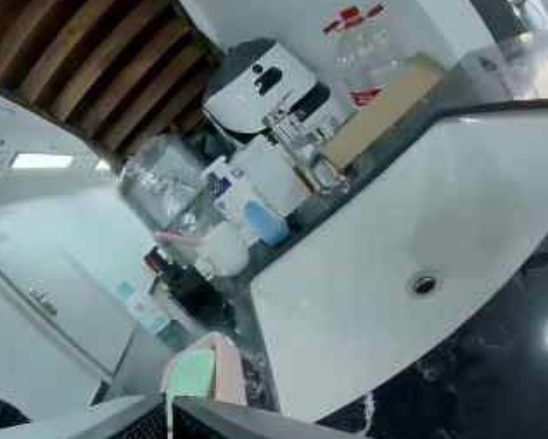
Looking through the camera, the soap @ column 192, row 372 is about twenty-one centimetres away.
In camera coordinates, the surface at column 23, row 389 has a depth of ninety-three centimetres.
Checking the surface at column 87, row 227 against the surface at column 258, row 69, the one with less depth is the surface at column 258, row 69.
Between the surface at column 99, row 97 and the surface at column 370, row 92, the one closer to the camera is the surface at column 370, row 92.
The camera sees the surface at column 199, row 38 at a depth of one hundred eighty-eight centimetres.
